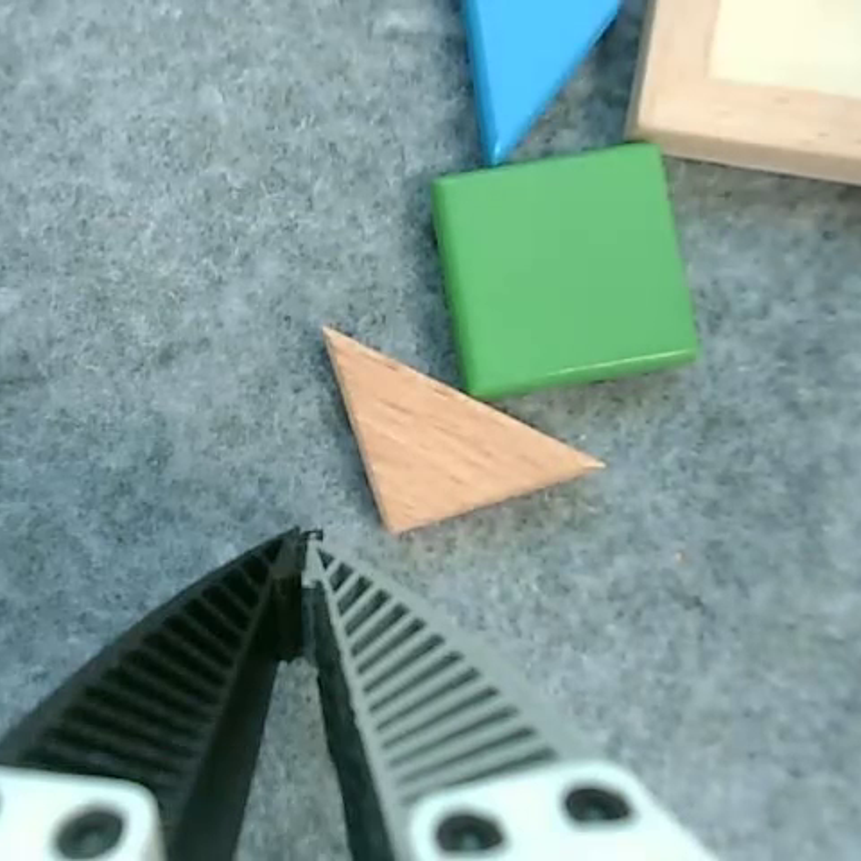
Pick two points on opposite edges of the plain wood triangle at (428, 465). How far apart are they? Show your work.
Actual size ≈ 2.4 cm
Edges: (396, 532), (463, 396)
Size in the image = √((463 - 396)² + (532 - 396)²) = 152 px
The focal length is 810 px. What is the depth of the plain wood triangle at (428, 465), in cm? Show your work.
Depth = focal length × actual size / size in the image = 810 × 2.4 / 152 = 12.8 cm
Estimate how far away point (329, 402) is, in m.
0.136
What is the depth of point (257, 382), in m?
0.137
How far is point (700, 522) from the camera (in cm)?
13.1
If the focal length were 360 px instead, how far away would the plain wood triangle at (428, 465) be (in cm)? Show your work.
Depth = focal length × actual size / size in the image = 360 × 2.4 / 152 = 5.7 cm
